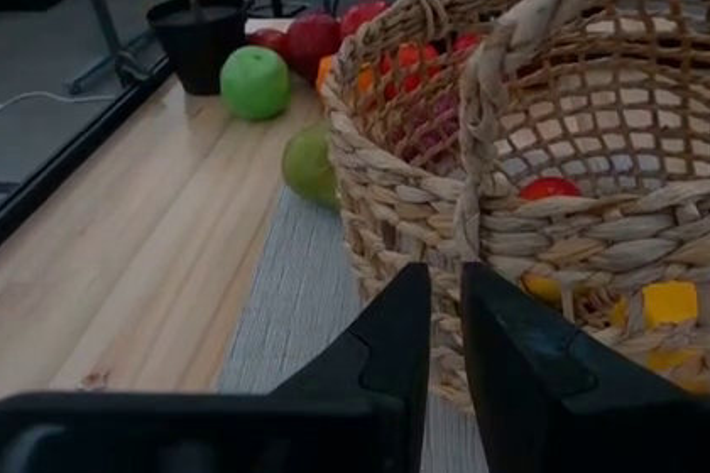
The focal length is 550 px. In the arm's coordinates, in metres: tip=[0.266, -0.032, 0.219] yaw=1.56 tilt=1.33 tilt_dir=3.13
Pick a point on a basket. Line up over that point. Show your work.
Basket: pixel (670, 227)
Spot straight below the gripper: below the picture
Error right in the picture ≈ 0.073 m
Error up in the picture ≈ 0.056 m
Picture right, in the arm's axes = (cos(yaw), sin(yaw)) = (cos(1.56), sin(1.56)) = (0.011, 1.000)
Picture up, in the arm's axes = (-sin(yaw), cos(yaw)) = (-1.000, 0.011)
Move = error right × picture right + error up × picture up = 0.073 × (0.011, 1.000) + 0.056 × (-1.000, 0.011) = (-0.055, 0.074) m
Target = tip + move = (0.266, -0.032) + (-0.055, 0.074) = (0.211, 0.042) m
Length of the move = √((-0.055)² + 0.074²) = 0.092 m
Lined up to begin with (within 0.02 m)? 0.092 ≥ 0.02, so no
